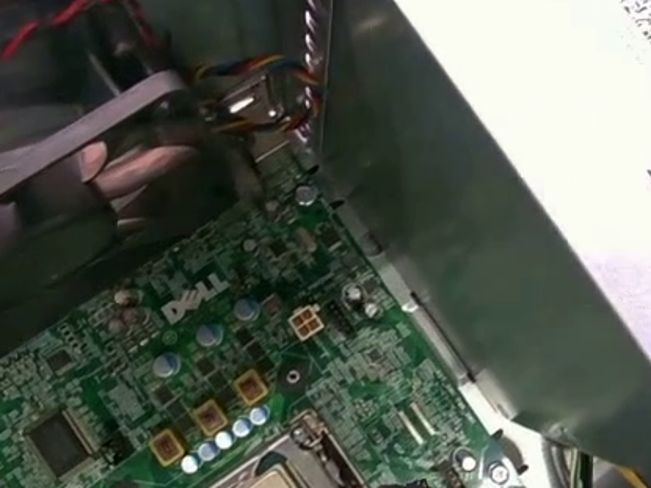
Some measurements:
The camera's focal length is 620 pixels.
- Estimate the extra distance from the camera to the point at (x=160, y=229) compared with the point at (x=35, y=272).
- About 1.6 in.
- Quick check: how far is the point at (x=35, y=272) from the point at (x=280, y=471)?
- About 4.9 in.
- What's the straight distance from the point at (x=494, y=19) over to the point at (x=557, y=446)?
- About 7.7 in.
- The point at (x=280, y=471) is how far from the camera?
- About 9.1 in.
